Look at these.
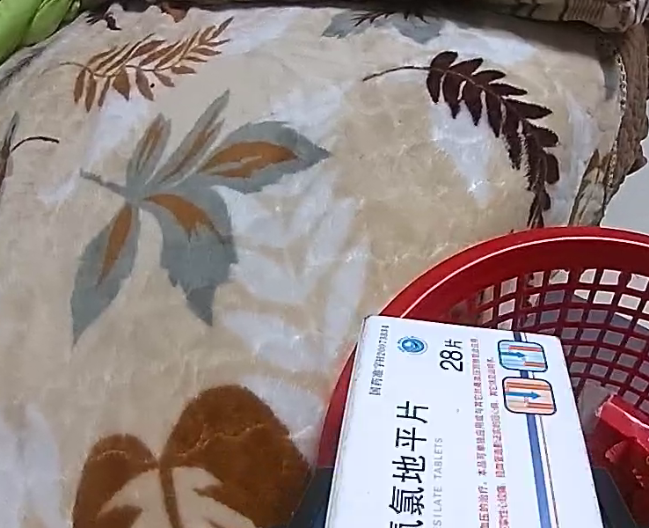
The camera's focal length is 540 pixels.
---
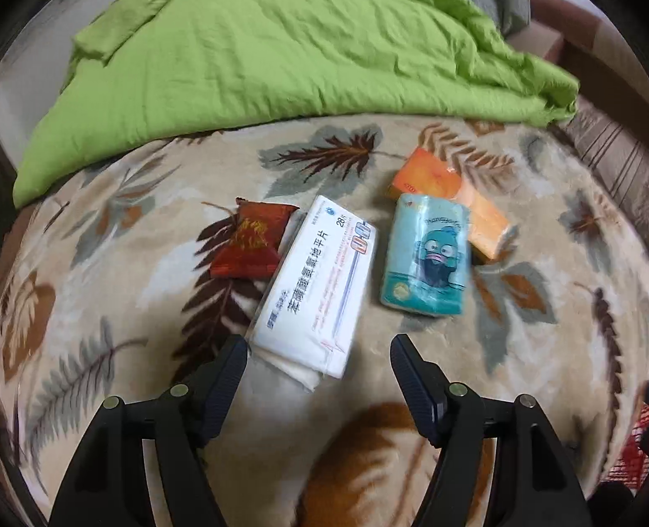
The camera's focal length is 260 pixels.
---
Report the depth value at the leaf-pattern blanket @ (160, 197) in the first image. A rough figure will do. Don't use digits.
Eleven inches.

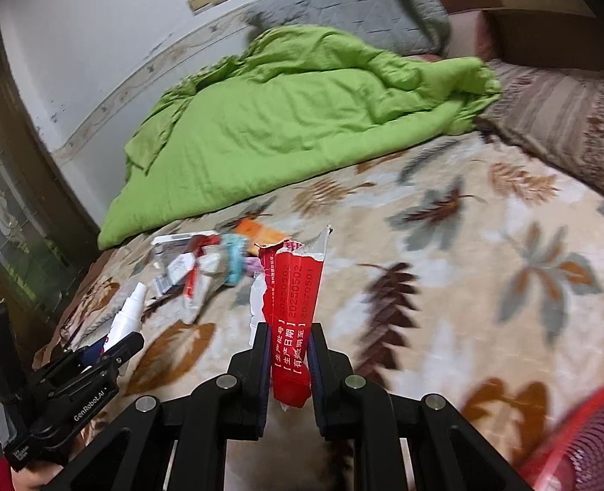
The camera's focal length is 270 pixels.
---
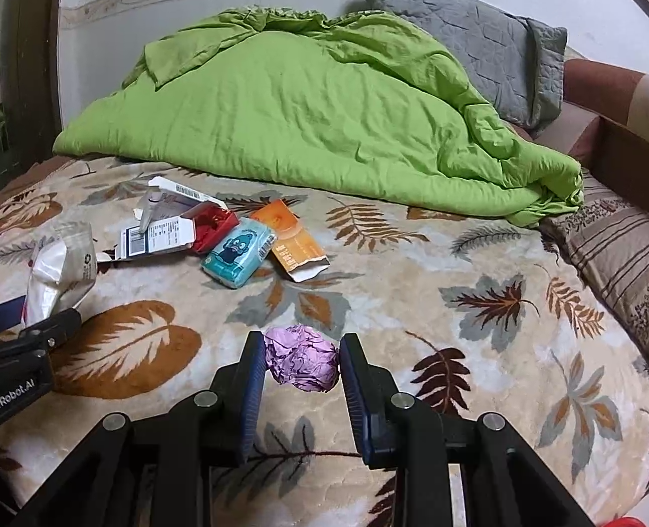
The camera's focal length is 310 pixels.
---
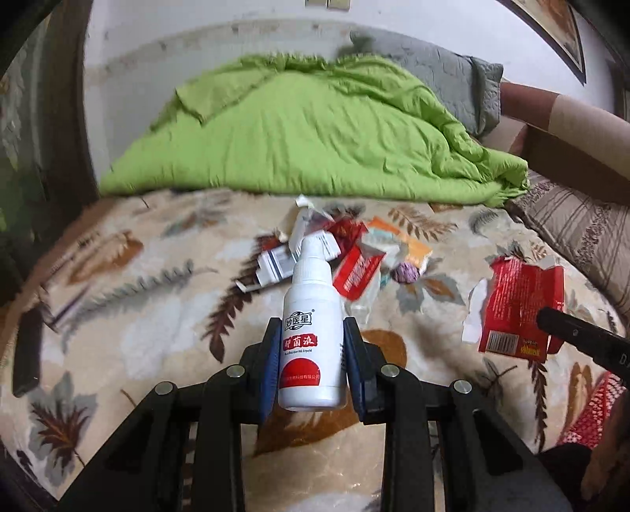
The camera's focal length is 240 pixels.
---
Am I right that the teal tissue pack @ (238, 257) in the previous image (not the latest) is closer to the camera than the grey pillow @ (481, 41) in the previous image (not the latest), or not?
Yes.

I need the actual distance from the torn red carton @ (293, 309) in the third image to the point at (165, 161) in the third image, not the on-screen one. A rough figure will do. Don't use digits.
Twenty-eight inches.

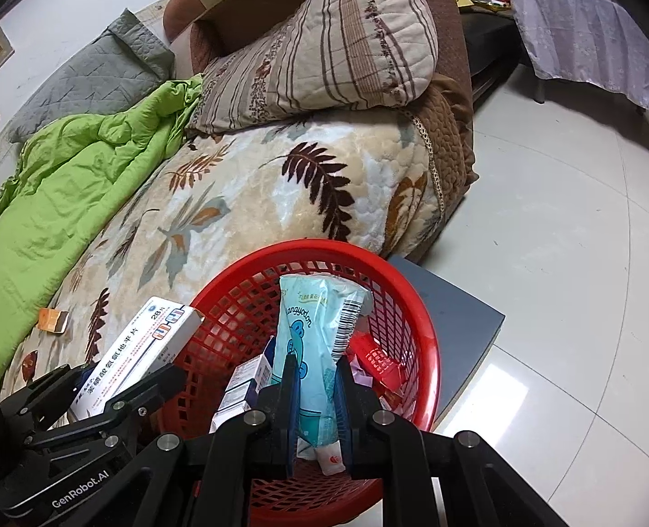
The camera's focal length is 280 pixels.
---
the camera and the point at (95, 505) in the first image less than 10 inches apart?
Yes.

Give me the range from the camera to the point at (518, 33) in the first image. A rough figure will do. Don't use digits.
Fourteen inches.

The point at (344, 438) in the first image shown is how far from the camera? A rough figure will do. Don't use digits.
Four inches.

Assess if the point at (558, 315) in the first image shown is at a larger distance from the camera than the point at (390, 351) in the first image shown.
Yes.

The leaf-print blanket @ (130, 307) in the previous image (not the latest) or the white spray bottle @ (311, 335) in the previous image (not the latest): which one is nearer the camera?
The white spray bottle.

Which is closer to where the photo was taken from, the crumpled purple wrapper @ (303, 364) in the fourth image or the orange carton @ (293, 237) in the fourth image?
The crumpled purple wrapper.

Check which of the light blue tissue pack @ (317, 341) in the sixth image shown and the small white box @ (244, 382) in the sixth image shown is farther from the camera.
The small white box.

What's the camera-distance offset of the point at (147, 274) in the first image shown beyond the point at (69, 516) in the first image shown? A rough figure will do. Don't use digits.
Three inches.

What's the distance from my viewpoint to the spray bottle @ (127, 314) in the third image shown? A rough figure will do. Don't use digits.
Eight inches.

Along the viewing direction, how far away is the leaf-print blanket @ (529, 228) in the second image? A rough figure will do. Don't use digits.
Eight inches.

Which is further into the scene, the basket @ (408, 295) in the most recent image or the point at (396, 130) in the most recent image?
The point at (396, 130) in the most recent image.

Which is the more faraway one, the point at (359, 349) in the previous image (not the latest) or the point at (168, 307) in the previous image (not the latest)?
The point at (168, 307) in the previous image (not the latest).

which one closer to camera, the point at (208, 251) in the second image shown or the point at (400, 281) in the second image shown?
The point at (400, 281) in the second image shown.

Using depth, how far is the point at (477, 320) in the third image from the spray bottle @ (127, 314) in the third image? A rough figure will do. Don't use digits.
Thirteen inches.

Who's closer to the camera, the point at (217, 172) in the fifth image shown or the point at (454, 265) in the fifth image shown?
The point at (454, 265) in the fifth image shown.

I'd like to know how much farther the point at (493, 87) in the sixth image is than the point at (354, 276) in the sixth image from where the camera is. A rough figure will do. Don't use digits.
Thirty-seven inches.

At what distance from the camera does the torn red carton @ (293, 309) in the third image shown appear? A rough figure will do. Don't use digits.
Four inches.

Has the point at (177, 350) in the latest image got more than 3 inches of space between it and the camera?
Yes.

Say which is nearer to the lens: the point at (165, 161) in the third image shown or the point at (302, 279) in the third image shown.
The point at (302, 279) in the third image shown.

